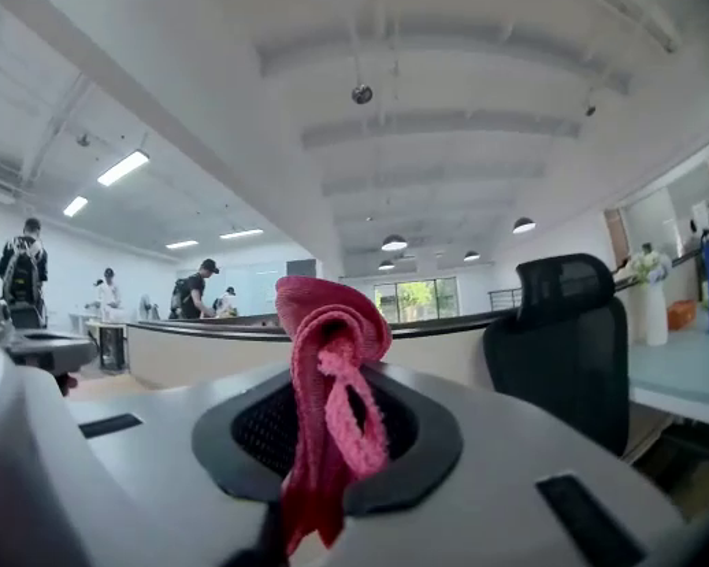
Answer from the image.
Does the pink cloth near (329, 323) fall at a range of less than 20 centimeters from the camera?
Yep.
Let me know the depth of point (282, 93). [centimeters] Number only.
183.6
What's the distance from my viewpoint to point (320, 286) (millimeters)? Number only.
107
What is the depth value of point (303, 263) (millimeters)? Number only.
5165
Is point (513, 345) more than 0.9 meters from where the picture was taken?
Nope.
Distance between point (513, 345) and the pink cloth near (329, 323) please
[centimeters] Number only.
58.1
